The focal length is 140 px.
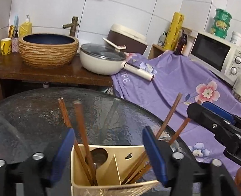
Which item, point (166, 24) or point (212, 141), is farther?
point (166, 24)

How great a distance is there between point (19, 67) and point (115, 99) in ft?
1.855

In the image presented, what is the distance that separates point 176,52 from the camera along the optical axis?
1.007 m

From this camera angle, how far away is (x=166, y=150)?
0.291ft

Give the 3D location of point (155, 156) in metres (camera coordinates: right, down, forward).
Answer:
(0.024, 0.040, 0.088)

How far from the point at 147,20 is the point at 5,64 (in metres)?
1.158

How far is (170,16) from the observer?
3.717 feet

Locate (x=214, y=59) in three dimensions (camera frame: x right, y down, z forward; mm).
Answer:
(642, -249, 774)

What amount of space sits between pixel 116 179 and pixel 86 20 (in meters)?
1.075

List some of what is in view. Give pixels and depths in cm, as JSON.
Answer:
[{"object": "utensil caddy", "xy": [99, 194], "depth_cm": 17.1}]

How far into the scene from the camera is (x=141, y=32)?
1151 mm

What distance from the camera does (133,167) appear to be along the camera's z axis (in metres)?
0.240

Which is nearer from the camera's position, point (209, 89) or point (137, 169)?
point (137, 169)

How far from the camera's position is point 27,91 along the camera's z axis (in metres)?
0.482

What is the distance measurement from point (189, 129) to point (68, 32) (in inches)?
42.08

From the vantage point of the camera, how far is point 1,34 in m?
0.642

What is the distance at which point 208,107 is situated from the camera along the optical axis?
0.586 feet

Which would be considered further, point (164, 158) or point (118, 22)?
point (118, 22)
